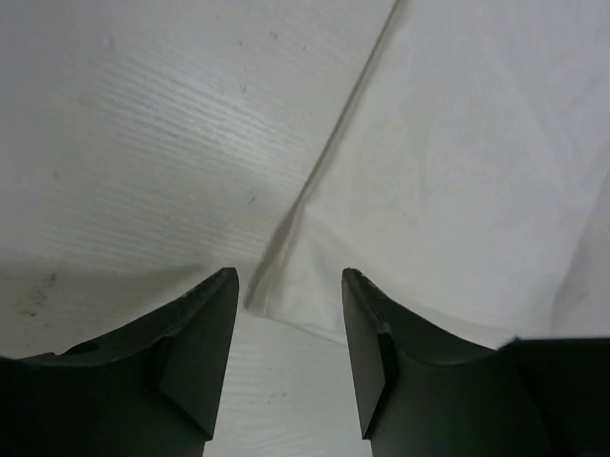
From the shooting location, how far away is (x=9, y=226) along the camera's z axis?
0.384ft

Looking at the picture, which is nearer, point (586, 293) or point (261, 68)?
point (261, 68)

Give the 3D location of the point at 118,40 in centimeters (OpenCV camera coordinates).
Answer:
(-6.1, -6.2, 12.6)

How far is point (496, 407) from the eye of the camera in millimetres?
38

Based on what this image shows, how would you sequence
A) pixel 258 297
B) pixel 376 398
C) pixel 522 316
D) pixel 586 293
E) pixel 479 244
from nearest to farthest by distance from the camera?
pixel 376 398, pixel 258 297, pixel 479 244, pixel 522 316, pixel 586 293

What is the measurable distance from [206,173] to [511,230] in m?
0.259

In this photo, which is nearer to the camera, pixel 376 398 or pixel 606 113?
pixel 376 398

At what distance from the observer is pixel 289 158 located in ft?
0.569

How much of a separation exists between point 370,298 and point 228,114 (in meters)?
0.093

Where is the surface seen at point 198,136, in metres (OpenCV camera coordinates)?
(-0.041, -0.035, 0.148)

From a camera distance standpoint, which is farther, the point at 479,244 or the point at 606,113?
the point at 606,113

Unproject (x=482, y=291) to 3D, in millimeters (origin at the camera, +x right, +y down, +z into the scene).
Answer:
(138, 50, 301)

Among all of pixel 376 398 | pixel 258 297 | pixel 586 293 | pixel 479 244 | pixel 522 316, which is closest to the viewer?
pixel 376 398

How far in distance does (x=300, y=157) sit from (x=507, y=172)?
192 millimetres

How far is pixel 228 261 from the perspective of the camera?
0.541ft

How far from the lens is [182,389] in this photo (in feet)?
0.269

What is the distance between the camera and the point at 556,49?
30.0 centimetres

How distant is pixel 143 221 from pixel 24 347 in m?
0.056

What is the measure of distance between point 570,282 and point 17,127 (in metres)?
0.486

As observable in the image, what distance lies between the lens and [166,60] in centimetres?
13.6

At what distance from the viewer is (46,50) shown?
4.53 inches

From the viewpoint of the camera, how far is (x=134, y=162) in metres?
0.135

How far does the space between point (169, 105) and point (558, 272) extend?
0.404m
